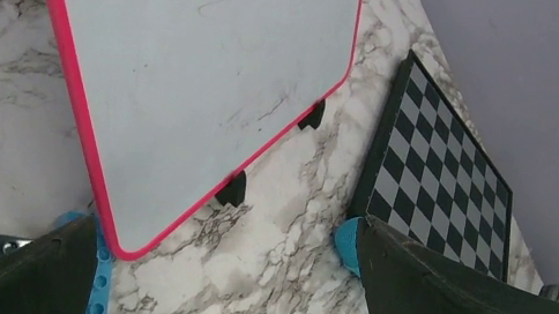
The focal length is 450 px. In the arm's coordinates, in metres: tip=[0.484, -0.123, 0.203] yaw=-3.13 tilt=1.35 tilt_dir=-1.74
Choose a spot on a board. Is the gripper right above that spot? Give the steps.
Board: pixel (205, 4)
Where the gripper would land: (54, 292)
Error right in the image ~ 0.022 m
Error up in the image ~ 0.150 m
Image right, in the arm's axes = (cos(yaw), sin(yaw)) = (cos(-3.13), sin(-3.13)) = (-1.000, -0.012)
Image up, in the arm's axes = (-sin(yaw), cos(yaw)) = (0.012, -1.000)
Move = error right * image right + error up * image up = 0.022 * (-1.000, -0.012) + 0.150 * (0.012, -1.000) = (-0.020, -0.150) m
Target = tip + move = (0.484, -0.123) + (-0.020, -0.150) = (0.464, -0.273) m
Length of the move = sqrt((-0.020)**2 + (-0.150)**2) = 0.151 m
Lined up (within 0.02 m)? 0.151 >= 0.02, so no
